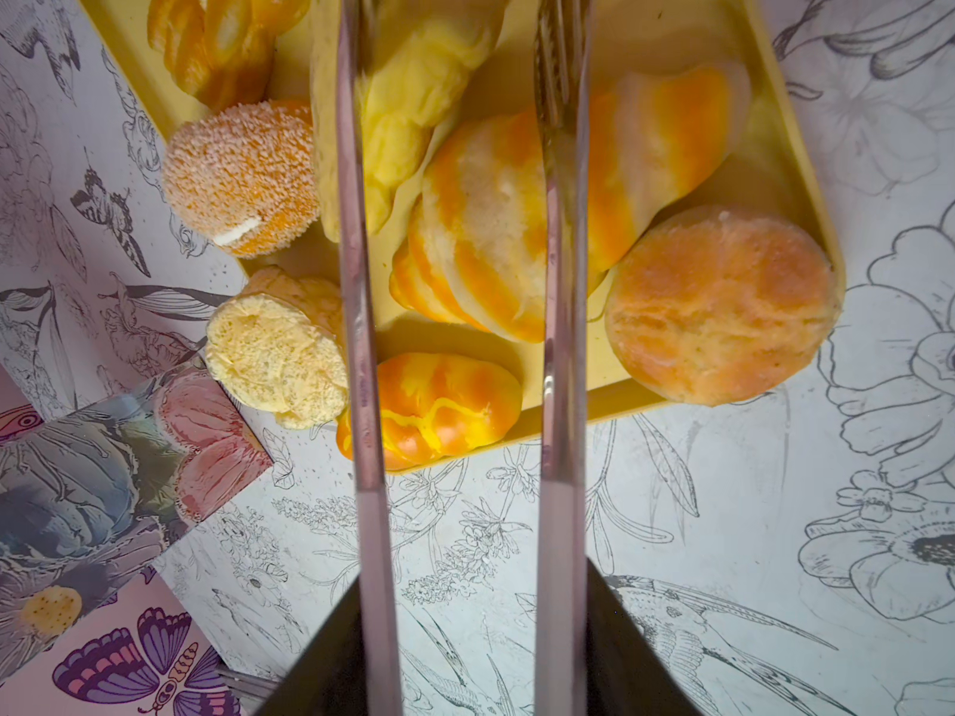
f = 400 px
To bring the round roll to the striped croissant, is the motion to the right or to the left in the image?
left
Answer up or down. In the frame, which way is the small striped loaf from the striped croissant?
down
To put the round roll where the small striped loaf is, should it go right or left in the photo?
left
So to get the small striped loaf to the round roll, are we moving it closer to the camera or farther from the camera?
closer
